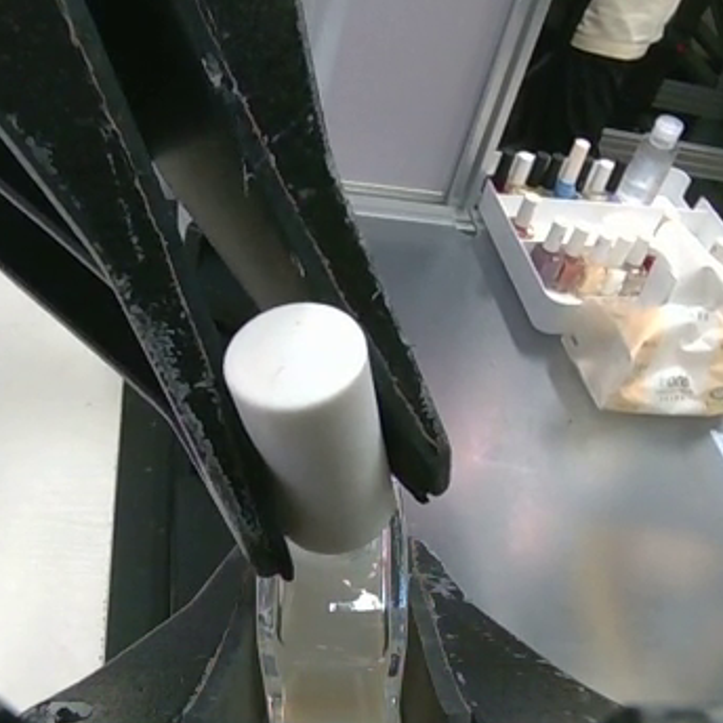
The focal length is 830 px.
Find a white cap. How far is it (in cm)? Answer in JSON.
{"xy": [295, 364], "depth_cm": 9.7}
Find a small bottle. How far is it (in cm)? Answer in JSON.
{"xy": [566, 186], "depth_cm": 87.0}
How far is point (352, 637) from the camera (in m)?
0.120
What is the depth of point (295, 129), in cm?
9.8
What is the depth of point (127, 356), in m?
0.132
